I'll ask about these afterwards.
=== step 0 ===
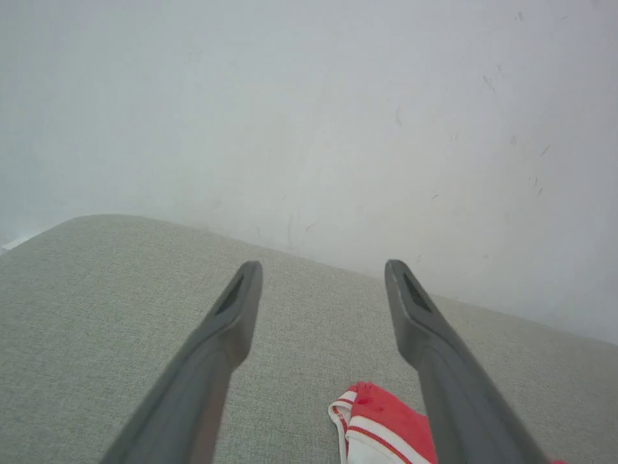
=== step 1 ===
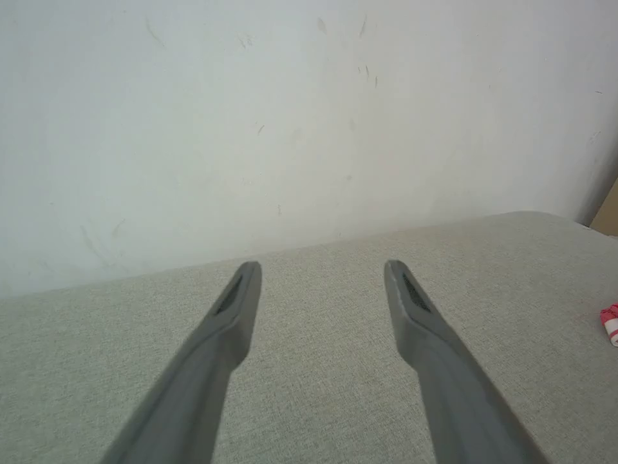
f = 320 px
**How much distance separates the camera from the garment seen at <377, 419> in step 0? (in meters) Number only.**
0.226

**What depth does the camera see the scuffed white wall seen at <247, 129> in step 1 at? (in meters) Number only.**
0.442

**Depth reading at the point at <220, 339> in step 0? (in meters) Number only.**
0.076

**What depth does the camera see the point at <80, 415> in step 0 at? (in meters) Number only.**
0.214

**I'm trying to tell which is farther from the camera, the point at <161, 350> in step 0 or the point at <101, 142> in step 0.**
point at <101, 142> in step 0

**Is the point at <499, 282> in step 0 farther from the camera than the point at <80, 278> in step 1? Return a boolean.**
true

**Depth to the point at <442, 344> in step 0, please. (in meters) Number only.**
0.069

